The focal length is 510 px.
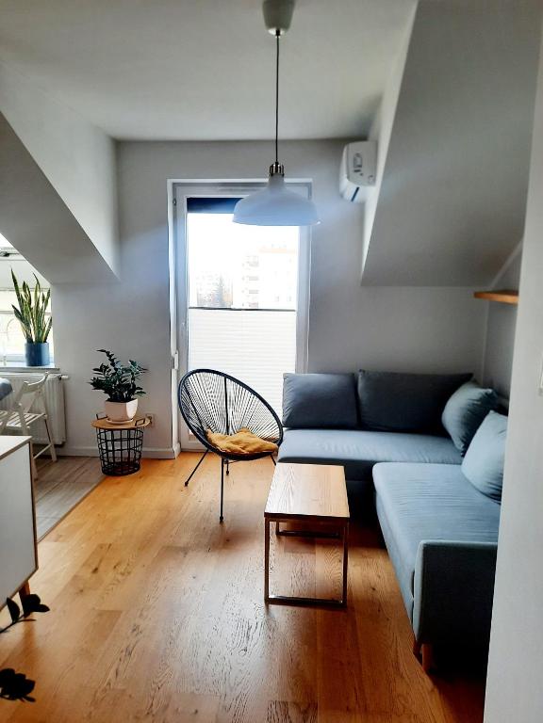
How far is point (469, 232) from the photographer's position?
3150 millimetres

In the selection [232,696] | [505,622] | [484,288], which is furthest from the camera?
[484,288]

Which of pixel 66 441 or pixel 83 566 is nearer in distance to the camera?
pixel 83 566

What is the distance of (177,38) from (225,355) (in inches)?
93.0

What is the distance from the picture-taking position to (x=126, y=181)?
3.86 m

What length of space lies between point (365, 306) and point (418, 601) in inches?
92.3

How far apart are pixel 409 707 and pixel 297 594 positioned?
71cm

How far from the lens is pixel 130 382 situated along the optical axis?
3.91 meters

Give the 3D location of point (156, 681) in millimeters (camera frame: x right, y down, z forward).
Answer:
(-415, 1150, 1840)

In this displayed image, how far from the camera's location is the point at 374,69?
2.49 metres

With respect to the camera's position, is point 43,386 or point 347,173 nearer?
point 347,173

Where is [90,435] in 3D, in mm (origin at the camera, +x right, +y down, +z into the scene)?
(-1453, 595, 4121)

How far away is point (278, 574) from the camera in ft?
8.23

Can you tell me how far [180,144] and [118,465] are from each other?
8.00ft

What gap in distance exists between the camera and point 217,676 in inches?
73.4

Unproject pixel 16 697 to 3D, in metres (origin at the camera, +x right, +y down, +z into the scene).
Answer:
(-0.34, 0.45, 0.69)

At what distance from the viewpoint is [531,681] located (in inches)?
41.7

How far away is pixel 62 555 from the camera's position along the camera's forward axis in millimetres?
2656

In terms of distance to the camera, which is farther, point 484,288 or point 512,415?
point 484,288

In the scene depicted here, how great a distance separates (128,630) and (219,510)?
1157mm

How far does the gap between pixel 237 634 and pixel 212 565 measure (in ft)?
1.77

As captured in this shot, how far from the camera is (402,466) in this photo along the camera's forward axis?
9.25 ft

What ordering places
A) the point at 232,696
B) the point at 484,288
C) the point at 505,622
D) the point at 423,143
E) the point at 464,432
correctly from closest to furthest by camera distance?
the point at 505,622 → the point at 232,696 → the point at 423,143 → the point at 464,432 → the point at 484,288
